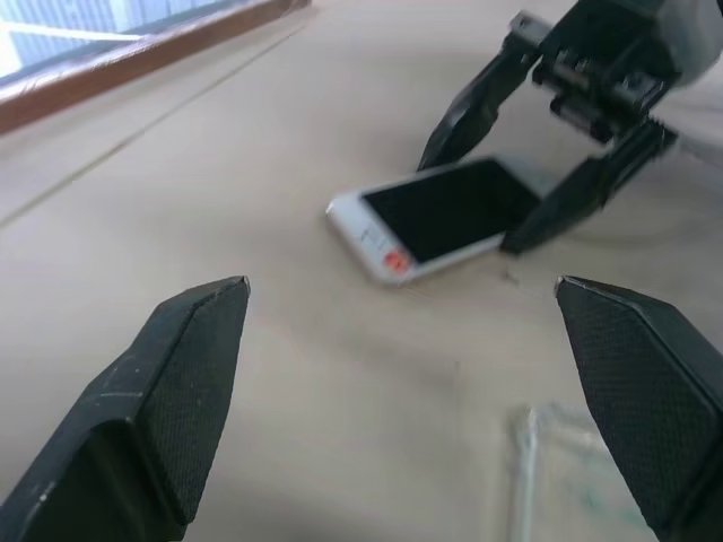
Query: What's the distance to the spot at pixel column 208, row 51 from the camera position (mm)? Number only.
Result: 325
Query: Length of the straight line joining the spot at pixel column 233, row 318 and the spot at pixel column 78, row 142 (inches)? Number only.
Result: 7.8
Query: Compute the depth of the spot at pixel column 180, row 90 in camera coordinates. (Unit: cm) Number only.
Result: 27.8
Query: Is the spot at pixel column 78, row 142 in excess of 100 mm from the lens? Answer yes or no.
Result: Yes.
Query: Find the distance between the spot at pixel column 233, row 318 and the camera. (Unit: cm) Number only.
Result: 9.2
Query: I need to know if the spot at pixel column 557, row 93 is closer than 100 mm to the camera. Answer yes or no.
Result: No.
